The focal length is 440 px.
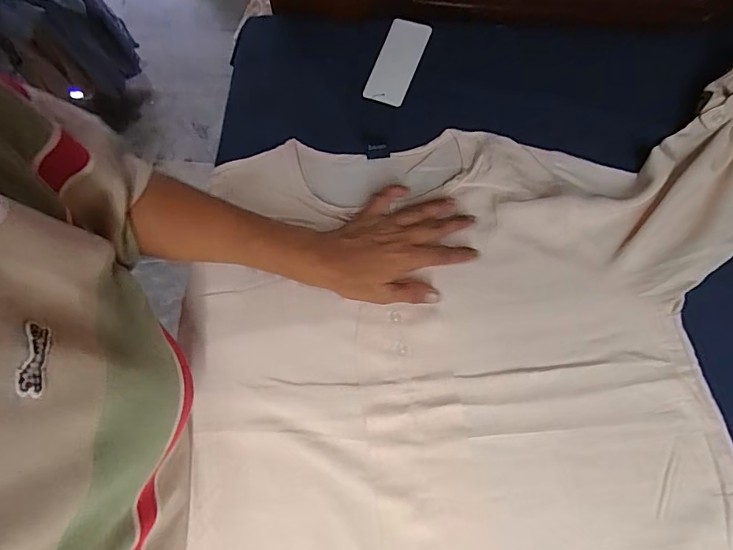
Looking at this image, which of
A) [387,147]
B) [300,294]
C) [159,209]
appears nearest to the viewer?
[159,209]

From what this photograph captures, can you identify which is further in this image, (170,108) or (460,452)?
(170,108)

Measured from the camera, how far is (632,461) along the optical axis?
15.01 inches

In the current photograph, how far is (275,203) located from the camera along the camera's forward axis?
1.471 ft

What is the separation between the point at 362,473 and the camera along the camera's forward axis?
1.245 feet

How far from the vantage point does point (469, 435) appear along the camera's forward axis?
0.388m

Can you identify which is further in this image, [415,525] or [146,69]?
[146,69]

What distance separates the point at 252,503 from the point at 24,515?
223 mm

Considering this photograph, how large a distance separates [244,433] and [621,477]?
322 mm

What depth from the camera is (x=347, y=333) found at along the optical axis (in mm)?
417

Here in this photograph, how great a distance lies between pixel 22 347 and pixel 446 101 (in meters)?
0.451

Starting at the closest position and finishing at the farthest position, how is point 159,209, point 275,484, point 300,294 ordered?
point 159,209, point 275,484, point 300,294

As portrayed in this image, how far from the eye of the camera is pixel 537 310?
1.387 ft

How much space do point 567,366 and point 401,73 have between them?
0.354 metres

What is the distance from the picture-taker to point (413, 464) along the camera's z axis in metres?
0.380

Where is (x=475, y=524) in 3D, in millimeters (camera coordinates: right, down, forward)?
(90, 205, 369)

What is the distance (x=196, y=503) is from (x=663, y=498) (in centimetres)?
38.5

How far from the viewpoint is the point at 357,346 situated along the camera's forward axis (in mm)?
413

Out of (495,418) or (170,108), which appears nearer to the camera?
(495,418)

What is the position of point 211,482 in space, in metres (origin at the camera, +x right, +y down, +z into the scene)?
(-0.131, 0.176, 0.374)

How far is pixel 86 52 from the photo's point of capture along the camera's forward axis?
134.3 cm

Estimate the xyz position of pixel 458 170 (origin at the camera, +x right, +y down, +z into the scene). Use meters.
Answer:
(0.096, -0.110, 0.466)

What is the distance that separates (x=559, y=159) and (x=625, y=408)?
0.815ft
